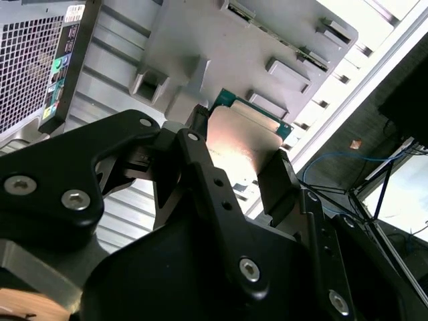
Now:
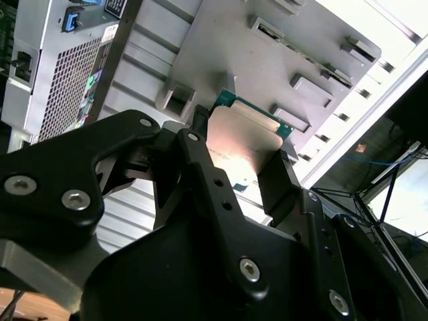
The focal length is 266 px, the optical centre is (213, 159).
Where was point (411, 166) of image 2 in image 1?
[406, 162]
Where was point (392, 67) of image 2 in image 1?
[371, 51]
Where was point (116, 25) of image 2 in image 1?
[81, 5]
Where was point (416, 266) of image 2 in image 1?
[412, 264]
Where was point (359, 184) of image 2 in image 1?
[354, 182]
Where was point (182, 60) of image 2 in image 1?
[154, 44]
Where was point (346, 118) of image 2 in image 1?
[326, 105]
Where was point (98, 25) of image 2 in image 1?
[57, 2]
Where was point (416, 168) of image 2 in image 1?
[410, 164]
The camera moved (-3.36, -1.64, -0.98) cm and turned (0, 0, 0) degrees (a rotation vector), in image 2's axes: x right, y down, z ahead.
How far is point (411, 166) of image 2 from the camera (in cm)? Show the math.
Match in image 1: (406, 162)
Lens distortion: small
Corrected for the turn = (406, 162) rotated by (0, 0, 0) degrees = (406, 162)
Parallax in x = 406 - 411 = -5 px, too small to triangulate
Depth by eye: about 124.1 cm
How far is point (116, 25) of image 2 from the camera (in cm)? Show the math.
Match in image 1: (81, 5)
Lens distortion: small
Corrected for the turn = (81, 5) rotated by (0, 0, 0) degrees = (81, 5)
Parallax in x = 81 - 116 = -35 px
Pixels from centre = 81 - 213 = -132 px
Depth = (focal length * move right - pixels from centre * move ahead) / parallax = (266 * (-3.36) - (-132) * (-0.98)) / (-35) = (-893.76 - 129.36) / (-35) = -1023.12 / (-35) = 29.2 cm
